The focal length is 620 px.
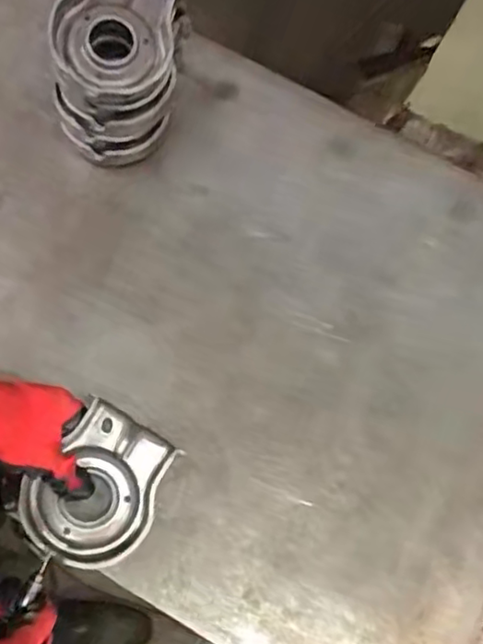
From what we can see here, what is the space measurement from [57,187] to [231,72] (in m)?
0.220

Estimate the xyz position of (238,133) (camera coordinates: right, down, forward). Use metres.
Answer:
(-0.009, -0.187, 0.658)

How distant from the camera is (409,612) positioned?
491mm

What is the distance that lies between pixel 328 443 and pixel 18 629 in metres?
0.290

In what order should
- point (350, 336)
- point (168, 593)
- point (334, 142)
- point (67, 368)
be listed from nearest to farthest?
point (168, 593)
point (67, 368)
point (350, 336)
point (334, 142)

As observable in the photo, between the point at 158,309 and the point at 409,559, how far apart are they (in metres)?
0.302

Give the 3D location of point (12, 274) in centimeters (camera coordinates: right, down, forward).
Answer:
(-21.4, -4.3, 56.1)

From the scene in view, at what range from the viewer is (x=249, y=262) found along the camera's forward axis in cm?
60.0

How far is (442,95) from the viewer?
2.372 ft

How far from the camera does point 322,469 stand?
0.529m

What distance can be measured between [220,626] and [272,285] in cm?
30.1

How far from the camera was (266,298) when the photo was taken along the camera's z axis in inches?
23.07

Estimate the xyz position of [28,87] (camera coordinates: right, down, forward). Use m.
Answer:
(-0.224, -0.238, 0.650)

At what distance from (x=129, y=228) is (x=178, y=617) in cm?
35.1

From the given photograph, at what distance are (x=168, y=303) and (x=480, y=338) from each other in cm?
28.6

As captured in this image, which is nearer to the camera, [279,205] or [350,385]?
[350,385]

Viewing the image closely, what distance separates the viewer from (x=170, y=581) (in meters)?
0.472

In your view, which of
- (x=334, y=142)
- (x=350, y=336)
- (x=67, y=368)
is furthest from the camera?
(x=334, y=142)

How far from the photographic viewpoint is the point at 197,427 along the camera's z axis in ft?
1.726

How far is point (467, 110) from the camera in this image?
72.7 cm

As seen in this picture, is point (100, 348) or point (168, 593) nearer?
point (168, 593)

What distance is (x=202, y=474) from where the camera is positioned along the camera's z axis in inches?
20.10

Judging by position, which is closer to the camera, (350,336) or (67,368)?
(67,368)
